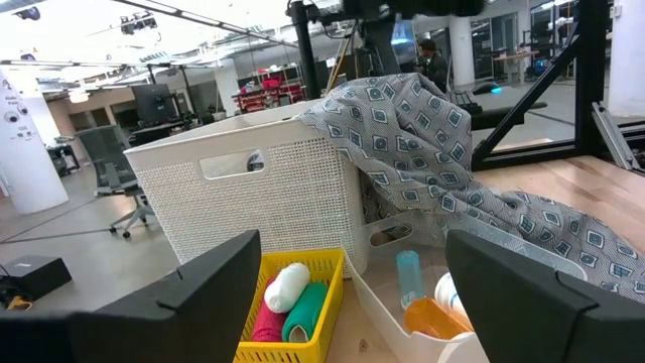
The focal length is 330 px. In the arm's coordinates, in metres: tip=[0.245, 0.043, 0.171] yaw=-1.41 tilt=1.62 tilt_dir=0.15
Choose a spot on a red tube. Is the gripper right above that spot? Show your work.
Red tube: at (268, 325)
Going straight down, the gripper lands: below the picture
Offset right in the picture ≈ -0.102 m
Offset up in the picture ≈ 0.163 m
Picture right, in the arm's axes = (cos(yaw), sin(yaw)) = (cos(-1.41), sin(-1.41)) = (0.160, -0.987)
Picture up, in the arm's axes = (-sin(yaw), cos(yaw)) = (0.987, 0.160)
Move = offset right × picture right + offset up × picture up = -0.102 × (0.160, -0.987) + 0.163 × (0.987, 0.160) = (0.145, 0.127) m
Target = tip + move = (0.245, 0.043) + (0.145, 0.127) = (0.390, 0.170) m
Distance to move = √(0.145² + 0.127²) = 0.193 m
Lined up (within 0.02 m)? 0.193 ≥ 0.02, so no
